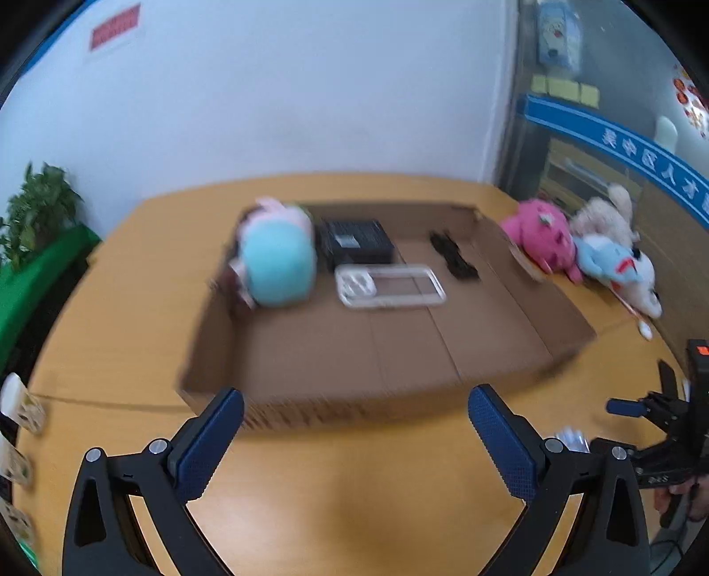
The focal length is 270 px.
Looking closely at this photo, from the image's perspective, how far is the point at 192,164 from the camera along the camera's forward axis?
67.0 centimetres

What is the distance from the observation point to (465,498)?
19.6 cm

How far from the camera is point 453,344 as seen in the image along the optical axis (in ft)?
1.096

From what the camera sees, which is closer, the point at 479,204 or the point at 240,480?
the point at 240,480

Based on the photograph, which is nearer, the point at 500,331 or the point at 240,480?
the point at 240,480

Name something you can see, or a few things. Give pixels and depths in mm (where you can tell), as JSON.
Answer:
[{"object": "clear phone case", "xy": [390, 286]}, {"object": "black carton", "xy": [357, 239], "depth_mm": 415}, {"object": "green plant", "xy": [38, 208]}, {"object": "shallow cardboard box", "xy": [399, 355], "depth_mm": 318}]

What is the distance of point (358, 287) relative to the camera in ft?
1.280

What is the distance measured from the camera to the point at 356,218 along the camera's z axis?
0.447m

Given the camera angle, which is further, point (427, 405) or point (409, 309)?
point (409, 309)

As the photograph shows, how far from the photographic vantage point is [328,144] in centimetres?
76.0

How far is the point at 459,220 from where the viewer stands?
488mm

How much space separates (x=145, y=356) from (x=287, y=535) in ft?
0.934

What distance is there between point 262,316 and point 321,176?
63.5 cm

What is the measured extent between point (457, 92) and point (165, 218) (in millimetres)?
1028

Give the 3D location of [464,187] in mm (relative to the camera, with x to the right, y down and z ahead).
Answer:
(397, -433, 866)

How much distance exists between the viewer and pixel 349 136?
29.76 inches

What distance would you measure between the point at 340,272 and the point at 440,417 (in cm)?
24.5

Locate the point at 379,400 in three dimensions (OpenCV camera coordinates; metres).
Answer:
(0.020, 0.076, 0.209)
